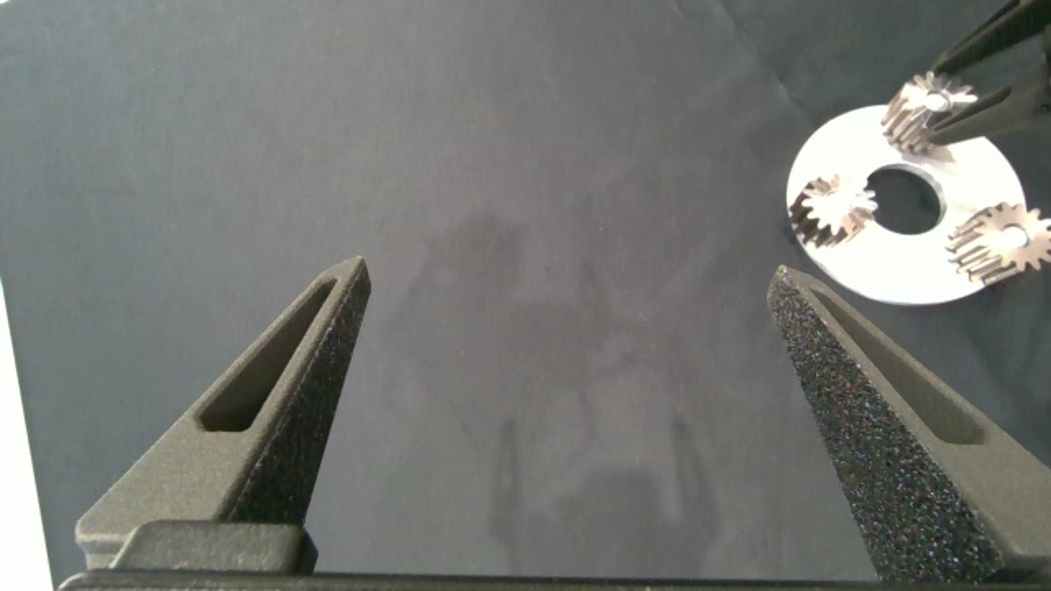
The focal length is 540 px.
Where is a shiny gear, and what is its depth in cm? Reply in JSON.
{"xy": [830, 212], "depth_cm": 31.9}
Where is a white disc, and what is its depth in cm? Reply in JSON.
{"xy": [892, 265], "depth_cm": 32.9}
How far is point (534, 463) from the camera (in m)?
0.33
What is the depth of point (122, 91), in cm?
44.0
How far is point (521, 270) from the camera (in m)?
0.36
